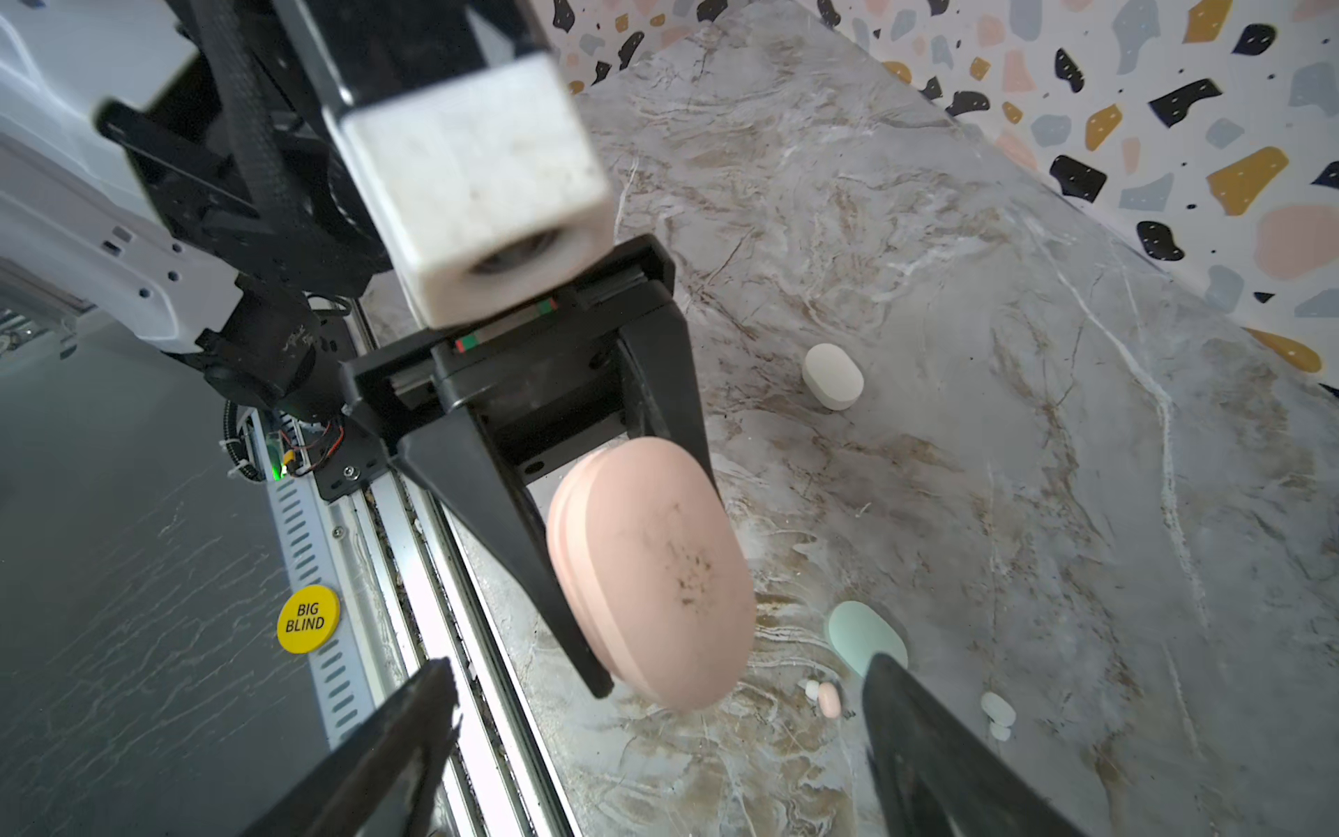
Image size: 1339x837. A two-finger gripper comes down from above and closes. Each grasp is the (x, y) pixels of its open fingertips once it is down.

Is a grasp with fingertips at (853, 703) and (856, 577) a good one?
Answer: Yes

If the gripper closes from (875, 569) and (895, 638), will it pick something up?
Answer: No

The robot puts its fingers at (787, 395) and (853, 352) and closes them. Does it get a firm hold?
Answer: Yes

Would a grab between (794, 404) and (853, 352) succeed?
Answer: Yes

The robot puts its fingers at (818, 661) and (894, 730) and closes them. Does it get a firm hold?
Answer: No

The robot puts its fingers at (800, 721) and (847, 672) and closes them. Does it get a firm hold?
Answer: No

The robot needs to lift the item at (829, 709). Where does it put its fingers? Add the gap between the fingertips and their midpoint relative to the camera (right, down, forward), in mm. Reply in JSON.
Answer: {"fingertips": [[799, 665], [847, 727]], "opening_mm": 48, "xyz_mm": [120, 195, 347]}

